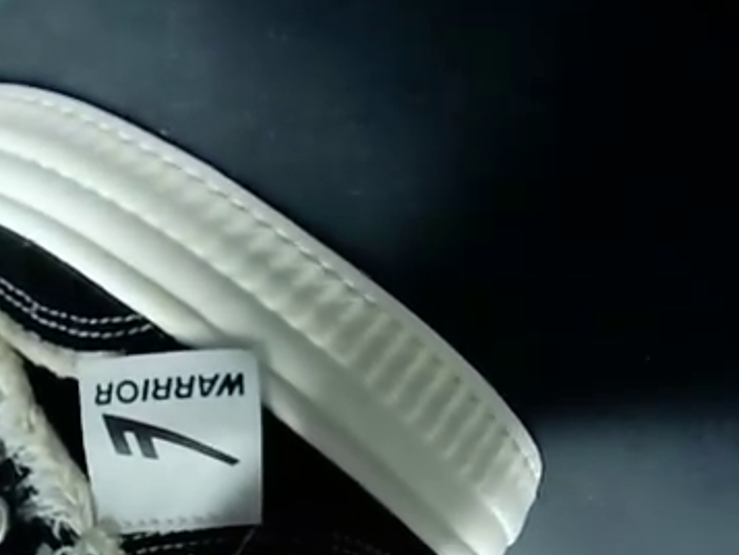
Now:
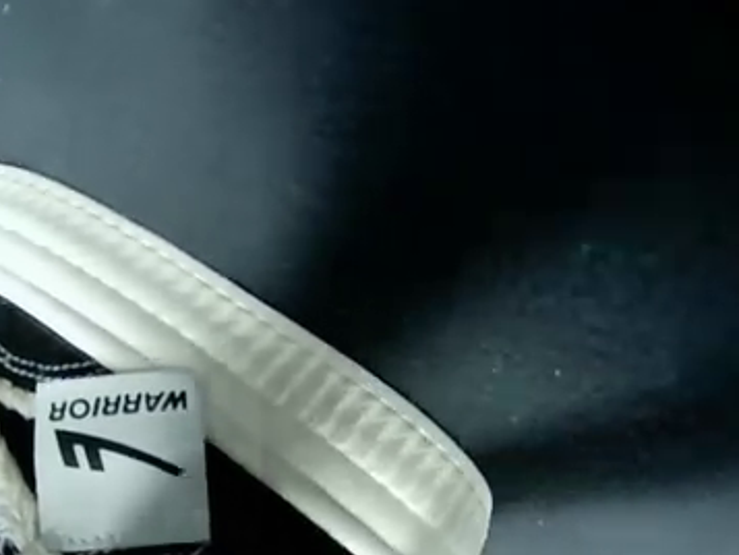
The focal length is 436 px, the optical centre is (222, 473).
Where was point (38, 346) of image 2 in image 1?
[70, 295]
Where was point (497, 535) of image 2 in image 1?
[543, 497]
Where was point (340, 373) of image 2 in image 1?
[412, 334]
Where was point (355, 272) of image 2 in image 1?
[444, 231]
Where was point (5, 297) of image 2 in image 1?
[27, 237]
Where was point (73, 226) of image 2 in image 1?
[104, 156]
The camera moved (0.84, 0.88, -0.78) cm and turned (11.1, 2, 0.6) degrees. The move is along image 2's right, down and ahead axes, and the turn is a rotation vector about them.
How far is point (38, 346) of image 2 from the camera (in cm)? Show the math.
In image 1: (70, 295)
Lens distortion: too large to triangulate
Depth: about 9.1 cm
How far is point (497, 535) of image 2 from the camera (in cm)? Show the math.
In image 1: (543, 497)
Lens distortion: too large to triangulate
Depth: about 11.1 cm
